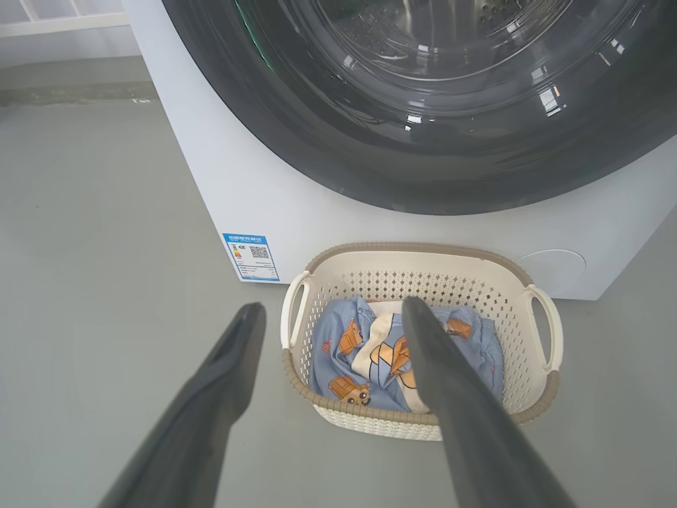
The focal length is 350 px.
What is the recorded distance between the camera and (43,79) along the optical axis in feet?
3.31

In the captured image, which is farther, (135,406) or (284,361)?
(135,406)

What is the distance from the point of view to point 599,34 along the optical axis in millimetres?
272

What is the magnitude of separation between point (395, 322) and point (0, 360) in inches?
24.06

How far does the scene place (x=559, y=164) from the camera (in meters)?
0.31

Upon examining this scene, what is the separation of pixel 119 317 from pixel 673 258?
0.94 metres

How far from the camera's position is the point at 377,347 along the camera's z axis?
1.370ft

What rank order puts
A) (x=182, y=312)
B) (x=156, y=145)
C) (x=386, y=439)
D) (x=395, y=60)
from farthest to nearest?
(x=156, y=145) > (x=182, y=312) > (x=386, y=439) > (x=395, y=60)

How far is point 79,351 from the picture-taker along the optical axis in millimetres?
536

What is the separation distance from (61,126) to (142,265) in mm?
701

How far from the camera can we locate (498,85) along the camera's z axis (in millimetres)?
325

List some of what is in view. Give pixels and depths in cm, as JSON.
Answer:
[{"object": "white front-loading washing machine", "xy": [245, 190], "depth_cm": 43.4}, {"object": "white railing", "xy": [10, 30], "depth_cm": 93.8}, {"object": "blue label sticker", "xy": [250, 257], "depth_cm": 53.2}]

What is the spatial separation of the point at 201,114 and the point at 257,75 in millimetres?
93

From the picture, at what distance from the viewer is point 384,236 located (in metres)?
0.47

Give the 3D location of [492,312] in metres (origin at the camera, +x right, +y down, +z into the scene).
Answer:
(0.208, 0.079, 0.471)

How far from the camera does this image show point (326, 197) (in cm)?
42.6

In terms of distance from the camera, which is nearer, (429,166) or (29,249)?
(429,166)

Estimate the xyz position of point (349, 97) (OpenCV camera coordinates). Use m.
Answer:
(0.011, -0.152, 0.335)
